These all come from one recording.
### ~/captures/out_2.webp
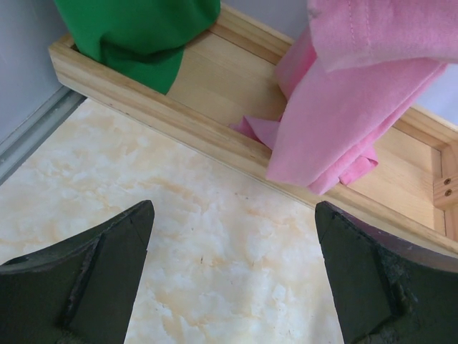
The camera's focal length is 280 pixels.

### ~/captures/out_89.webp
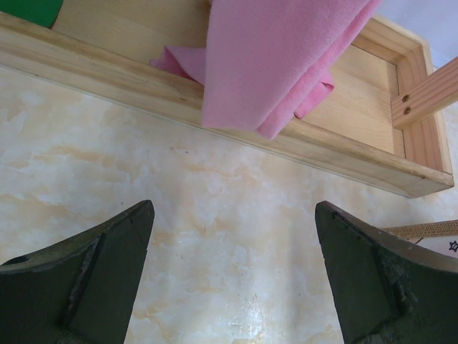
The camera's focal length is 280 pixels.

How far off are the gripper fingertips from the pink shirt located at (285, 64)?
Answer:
76 millimeters
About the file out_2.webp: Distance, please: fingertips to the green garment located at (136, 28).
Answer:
261 millimeters
